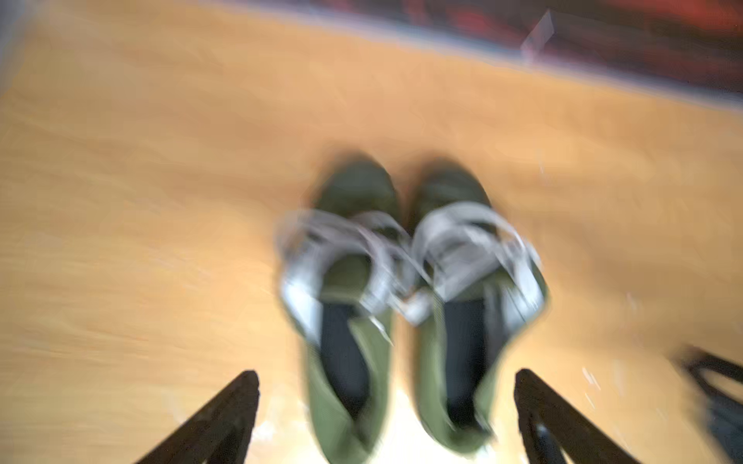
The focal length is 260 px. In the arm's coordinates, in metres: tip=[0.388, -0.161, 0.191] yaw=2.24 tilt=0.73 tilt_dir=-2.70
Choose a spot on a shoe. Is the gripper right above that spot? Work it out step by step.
Shoe: at (354, 331)
Spot straight below the gripper: (348, 335)
Offset right in the picture ≈ 0.005 m
Offset up in the picture ≈ 0.004 m
Picture right, in the arm's axes = (cos(yaw), sin(yaw)) = (cos(2.24), sin(2.24)) = (-0.620, 0.784)
Picture up, in the arm's axes = (-sin(yaw), cos(yaw)) = (-0.784, -0.620)
Move = offset right × picture right + offset up × picture up = 0.005 × (-0.620, 0.784) + 0.004 × (-0.784, -0.620) = (-0.006, 0.001) m
Target = tip + move = (0.388, -0.161) + (-0.006, 0.001) = (0.382, -0.160) m
Length of the move = √((-0.006)² + 0.001²) = 0.006 m
Lined up (within 0.02 m)? 0.006 < 0.02, so yes
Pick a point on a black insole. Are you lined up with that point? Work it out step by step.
Black insole: at (344, 364)
Spot straight below the gripper: (348, 335)
Offset right in the picture ≈ -0.003 m
Offset up in the picture ≈ -0.022 m
Picture right, in the arm's axes = (cos(yaw), sin(yaw)) = (cos(2.24), sin(2.24)) = (-0.620, 0.784)
Picture up, in the arm's axes = (-sin(yaw), cos(yaw)) = (-0.784, -0.620)
Move = offset right × picture right + offset up × picture up = -0.003 × (-0.620, 0.784) + (-0.022) × (-0.784, -0.620) = (0.019, 0.011) m
Target = tip + move = (0.388, -0.161) + (0.019, 0.011) = (0.407, -0.150) m
Length of the move = √(0.019² + 0.011²) = 0.022 m
Lined up (within 0.02 m)? 0.022 ≥ 0.02, so no
